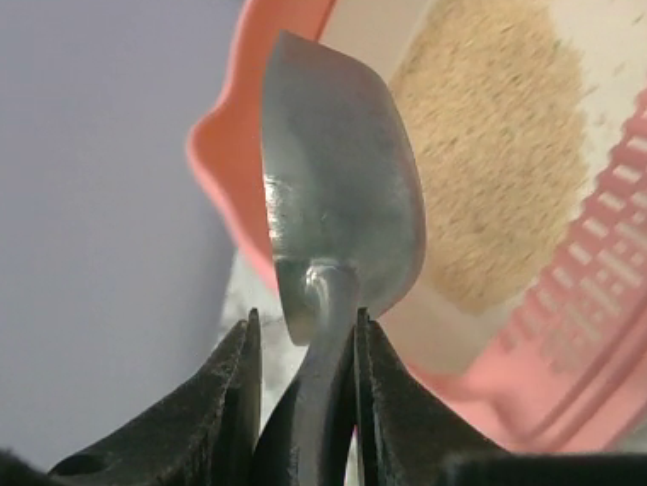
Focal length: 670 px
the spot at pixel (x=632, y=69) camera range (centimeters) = 36
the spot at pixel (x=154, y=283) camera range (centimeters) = 76
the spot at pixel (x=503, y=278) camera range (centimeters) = 40
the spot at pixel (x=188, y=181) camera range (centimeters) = 76
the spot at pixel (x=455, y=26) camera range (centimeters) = 49
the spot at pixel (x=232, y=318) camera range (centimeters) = 75
